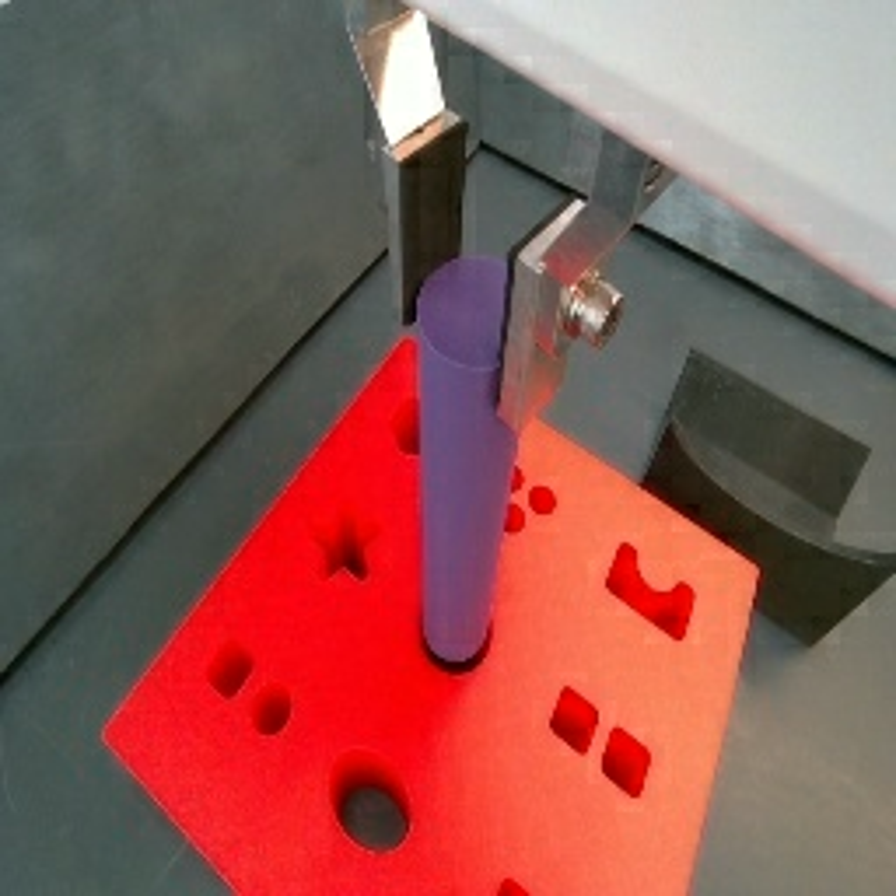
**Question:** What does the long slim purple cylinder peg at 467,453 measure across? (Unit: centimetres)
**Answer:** around 3 centimetres

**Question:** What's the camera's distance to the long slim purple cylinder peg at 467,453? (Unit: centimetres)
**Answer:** around 16 centimetres

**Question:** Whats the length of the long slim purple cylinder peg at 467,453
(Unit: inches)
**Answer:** around 6 inches

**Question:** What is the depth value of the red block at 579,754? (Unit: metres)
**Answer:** around 0.24 metres

